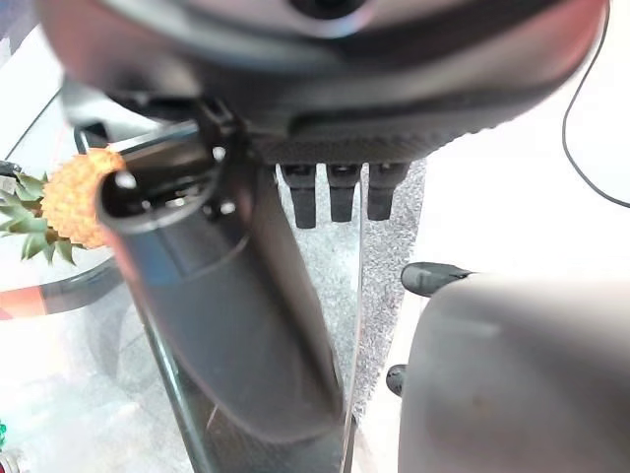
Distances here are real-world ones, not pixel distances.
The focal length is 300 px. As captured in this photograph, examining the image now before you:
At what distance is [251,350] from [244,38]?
0.057 m

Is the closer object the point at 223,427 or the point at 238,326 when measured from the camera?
the point at 238,326

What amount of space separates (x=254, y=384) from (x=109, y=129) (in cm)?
6.2

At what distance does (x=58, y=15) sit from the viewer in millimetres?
38

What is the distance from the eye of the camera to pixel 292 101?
0.048 meters

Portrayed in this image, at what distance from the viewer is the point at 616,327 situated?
0.132 m

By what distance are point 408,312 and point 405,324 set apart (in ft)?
0.084

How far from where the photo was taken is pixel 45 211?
0.233 feet

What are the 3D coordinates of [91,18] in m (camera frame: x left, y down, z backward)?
(0.029, -0.030, -0.038)

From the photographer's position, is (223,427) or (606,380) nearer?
(606,380)

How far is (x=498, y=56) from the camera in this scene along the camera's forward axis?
0.044 m

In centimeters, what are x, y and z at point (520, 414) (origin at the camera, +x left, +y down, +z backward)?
(-8.0, 6.5, -11.4)

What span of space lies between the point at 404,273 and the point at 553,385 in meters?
0.461

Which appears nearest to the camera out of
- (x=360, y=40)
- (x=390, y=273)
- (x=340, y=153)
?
(x=360, y=40)

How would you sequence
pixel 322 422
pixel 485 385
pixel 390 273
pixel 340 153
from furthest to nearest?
pixel 390 273 → pixel 485 385 → pixel 322 422 → pixel 340 153

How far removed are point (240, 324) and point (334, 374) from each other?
44 millimetres

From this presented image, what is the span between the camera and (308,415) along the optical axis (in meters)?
0.087

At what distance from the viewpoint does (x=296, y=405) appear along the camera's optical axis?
82 millimetres

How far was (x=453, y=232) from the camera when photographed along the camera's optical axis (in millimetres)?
544

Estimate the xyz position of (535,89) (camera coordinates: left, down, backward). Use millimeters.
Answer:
(-38, -27, -50)

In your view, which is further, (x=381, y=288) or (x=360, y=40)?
(x=381, y=288)

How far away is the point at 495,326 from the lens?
16.5 centimetres
